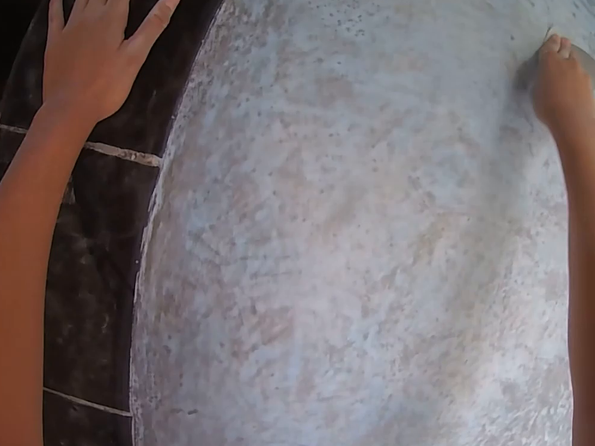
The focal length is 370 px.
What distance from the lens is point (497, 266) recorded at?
1.238 feet

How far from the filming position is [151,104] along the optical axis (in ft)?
0.95

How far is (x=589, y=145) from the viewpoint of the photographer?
0.24 meters

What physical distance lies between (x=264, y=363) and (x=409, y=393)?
0.582 ft

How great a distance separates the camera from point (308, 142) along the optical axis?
12.66 inches

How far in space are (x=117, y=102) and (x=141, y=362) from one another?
0.757 ft

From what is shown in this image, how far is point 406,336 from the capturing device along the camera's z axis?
36.7cm

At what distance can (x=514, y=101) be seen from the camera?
35.3 cm

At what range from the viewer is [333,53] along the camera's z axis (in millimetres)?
311

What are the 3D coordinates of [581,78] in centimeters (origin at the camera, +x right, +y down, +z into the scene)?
(28.4, -16.5, 28.0)

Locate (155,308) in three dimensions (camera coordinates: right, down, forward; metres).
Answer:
(-0.133, 0.073, 0.314)

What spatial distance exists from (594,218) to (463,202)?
0.490 ft

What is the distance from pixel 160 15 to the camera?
0.25 m

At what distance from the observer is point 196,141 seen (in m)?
0.30

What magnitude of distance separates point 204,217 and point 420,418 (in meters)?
0.34

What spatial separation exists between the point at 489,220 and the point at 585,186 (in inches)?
5.46

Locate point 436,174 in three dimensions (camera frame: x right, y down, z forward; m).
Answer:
(0.137, -0.050, 0.347)
